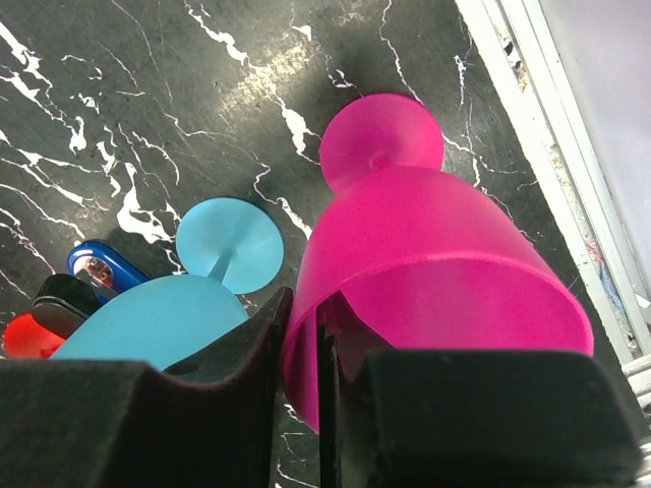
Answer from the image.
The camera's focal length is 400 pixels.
In this image, which is closer: point [257, 381] or point [57, 399]?
(A) point [257, 381]
(B) point [57, 399]
B

Along the viewing direction, how far away is point [280, 199]?
(A) 26.4 centimetres
(B) 14.3 centimetres
A

What is the depth value of point [252, 56]?
(A) 40.6 centimetres
(B) 22.5 centimetres
B

Distance of point [141, 31] from the lens?
(A) 13.8 centimetres
(B) 22.0 centimetres
B

Please tell me the depth of point [26, 23] as seen from the camera.
(A) 21.9 centimetres
(B) 30.9 centimetres
A

Point [374, 158]: more than 40 centimetres from the lens or not?
(A) Yes
(B) No
B

